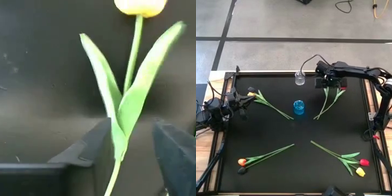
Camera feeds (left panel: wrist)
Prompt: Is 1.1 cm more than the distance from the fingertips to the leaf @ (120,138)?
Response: no

